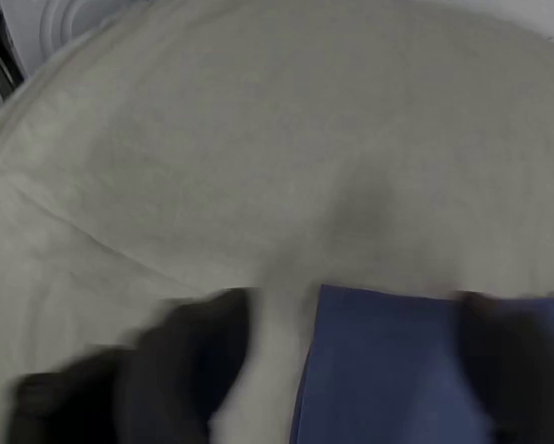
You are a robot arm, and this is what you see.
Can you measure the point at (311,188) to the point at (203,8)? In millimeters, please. 556 mm.
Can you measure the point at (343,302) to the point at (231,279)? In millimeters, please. 75 mm.
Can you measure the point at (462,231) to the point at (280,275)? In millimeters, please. 136 mm.
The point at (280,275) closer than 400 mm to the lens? Yes.
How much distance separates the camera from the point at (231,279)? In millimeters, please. 194 mm.
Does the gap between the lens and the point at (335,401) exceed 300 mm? No.
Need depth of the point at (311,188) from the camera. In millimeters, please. 223 mm.
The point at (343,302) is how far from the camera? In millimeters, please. 175 mm.
